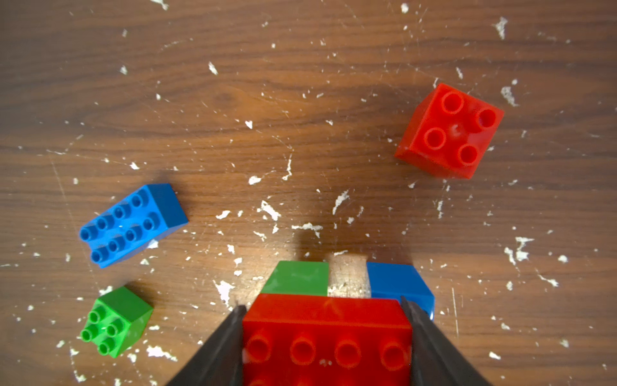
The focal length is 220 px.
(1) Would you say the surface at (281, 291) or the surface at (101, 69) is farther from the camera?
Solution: the surface at (101, 69)
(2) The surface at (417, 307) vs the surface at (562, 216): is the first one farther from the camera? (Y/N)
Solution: N
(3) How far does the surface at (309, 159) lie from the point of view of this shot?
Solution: about 147 mm
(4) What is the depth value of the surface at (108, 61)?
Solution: about 161 mm
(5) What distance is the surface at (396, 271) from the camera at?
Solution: about 134 mm
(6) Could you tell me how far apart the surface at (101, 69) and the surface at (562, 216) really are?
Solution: about 328 mm
